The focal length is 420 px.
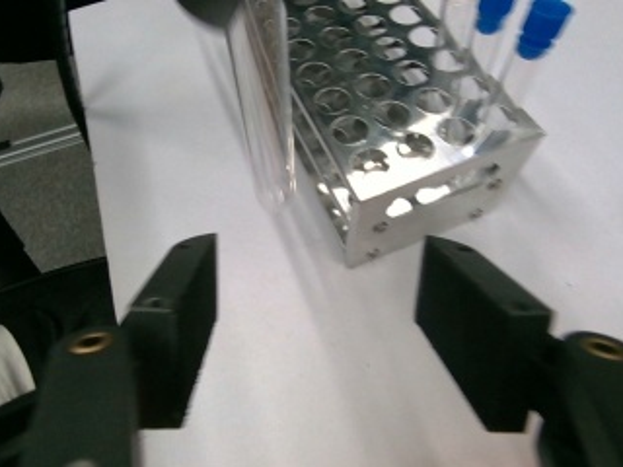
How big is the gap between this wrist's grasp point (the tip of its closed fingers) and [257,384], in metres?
0.144

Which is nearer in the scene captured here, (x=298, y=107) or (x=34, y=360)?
(x=298, y=107)

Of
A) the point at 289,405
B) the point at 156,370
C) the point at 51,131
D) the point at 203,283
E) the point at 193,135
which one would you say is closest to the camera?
the point at 156,370

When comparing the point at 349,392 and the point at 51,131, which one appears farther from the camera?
the point at 51,131

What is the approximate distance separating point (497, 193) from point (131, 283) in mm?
229

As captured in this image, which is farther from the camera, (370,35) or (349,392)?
(370,35)

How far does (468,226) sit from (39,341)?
0.355 m

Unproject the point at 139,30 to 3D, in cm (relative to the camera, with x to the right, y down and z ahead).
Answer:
(-16.1, -19.0, 38.0)

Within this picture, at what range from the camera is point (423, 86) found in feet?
0.760

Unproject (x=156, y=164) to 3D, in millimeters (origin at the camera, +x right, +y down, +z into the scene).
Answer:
(-115, -51, 305)

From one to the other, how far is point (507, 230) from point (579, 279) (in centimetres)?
4.6

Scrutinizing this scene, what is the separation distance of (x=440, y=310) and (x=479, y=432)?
156mm

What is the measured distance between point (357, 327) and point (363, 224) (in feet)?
0.207

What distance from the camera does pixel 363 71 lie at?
0.783 feet

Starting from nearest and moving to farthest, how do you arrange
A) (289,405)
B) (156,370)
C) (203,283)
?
(156,370), (203,283), (289,405)

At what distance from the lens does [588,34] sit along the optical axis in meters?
0.358

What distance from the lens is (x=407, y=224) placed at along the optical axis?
243mm

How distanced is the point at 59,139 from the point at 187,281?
135.3 cm

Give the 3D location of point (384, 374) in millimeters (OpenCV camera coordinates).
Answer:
(39, 76, 232)

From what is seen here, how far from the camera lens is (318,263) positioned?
0.265 metres

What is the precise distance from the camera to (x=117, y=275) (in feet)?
0.862

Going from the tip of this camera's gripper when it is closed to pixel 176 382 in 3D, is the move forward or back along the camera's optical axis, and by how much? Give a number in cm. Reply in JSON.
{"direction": "back", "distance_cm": 3.9}

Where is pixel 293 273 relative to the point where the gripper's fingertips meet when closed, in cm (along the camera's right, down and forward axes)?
(-1.1, 1.8, 15.0)

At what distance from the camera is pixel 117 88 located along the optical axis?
0.345 metres

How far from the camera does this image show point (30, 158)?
3.830 feet

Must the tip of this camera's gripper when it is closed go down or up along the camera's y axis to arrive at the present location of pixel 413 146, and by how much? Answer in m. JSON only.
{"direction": "up", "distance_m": 0.049}

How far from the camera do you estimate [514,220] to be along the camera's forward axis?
0.906ft
